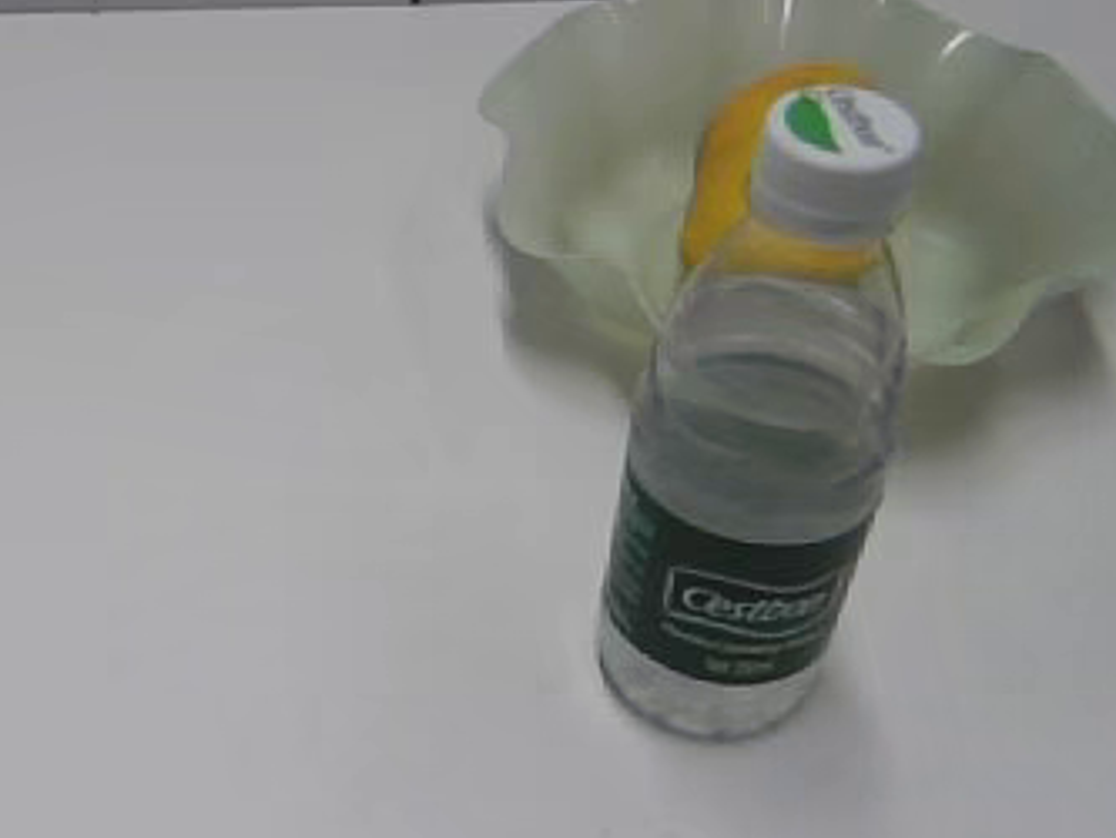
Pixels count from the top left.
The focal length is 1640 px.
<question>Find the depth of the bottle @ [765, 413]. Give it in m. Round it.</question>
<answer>approx. 0.36 metres</answer>
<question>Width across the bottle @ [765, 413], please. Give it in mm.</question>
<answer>approx. 54 millimetres</answer>
